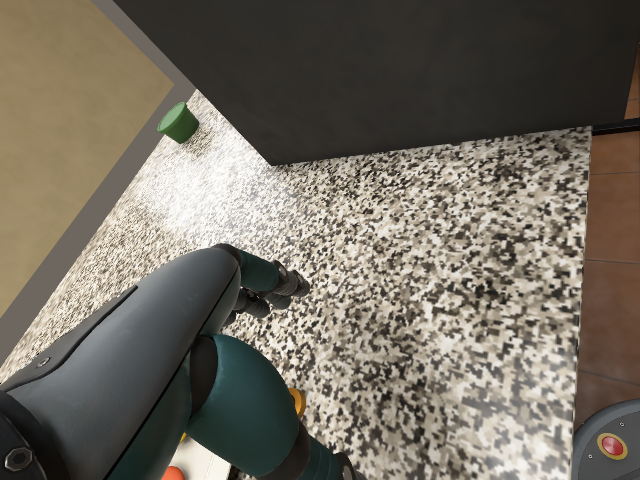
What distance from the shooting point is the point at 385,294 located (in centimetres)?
30.4

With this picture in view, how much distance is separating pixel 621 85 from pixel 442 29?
14.4 cm

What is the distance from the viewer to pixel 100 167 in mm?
5035

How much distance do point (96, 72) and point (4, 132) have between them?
157.0cm

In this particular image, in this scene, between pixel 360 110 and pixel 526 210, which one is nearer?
pixel 526 210

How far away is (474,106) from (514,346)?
21.9 centimetres

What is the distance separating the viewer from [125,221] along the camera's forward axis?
0.79 m

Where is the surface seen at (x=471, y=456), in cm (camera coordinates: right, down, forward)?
(10.1, 14.5, 21.0)

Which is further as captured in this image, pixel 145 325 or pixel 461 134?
pixel 461 134

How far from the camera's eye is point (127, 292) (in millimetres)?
99

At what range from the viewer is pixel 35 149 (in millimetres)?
4420

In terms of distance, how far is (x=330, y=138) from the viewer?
0.42 metres

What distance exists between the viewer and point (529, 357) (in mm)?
220

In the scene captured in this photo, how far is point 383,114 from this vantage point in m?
0.35

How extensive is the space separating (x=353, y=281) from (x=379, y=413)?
0.12 meters

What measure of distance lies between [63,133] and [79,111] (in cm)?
42.5

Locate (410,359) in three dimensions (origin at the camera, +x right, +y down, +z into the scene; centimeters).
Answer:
(7.5, 10.0, 26.1)

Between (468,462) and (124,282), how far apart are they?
2.092 ft

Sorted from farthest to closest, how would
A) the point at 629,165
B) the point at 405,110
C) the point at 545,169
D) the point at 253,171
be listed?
the point at 629,165
the point at 253,171
the point at 405,110
the point at 545,169

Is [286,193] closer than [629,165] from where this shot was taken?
Yes

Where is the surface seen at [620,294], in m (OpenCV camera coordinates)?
(0.913, 0.166, 0.953)

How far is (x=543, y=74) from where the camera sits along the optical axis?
25.5cm

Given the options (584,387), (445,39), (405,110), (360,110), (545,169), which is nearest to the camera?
(445,39)
